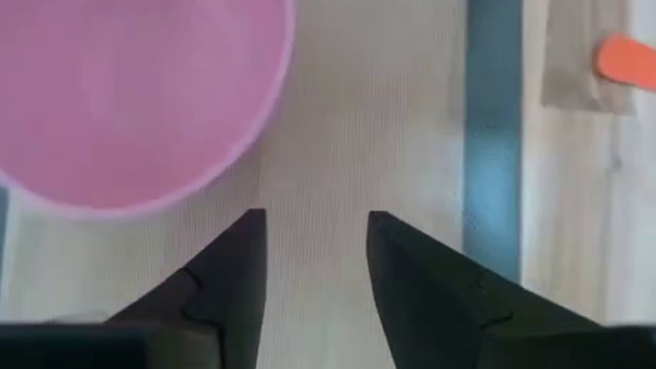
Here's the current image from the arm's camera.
How far vertically does the orange handle sit from the gripper's forward line, in the gripper's own frame? [centimetres] A rough figure will do. Answer in JSON. Positive means down. -> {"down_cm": -2}
to reach the orange handle do the jaws go right? Answer in JSON. -> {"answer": true}
How far ahead along the tool axis is the orange handle from the TCP? [centimetres] A rough figure will do. Answer in JSON. -> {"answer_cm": 11}
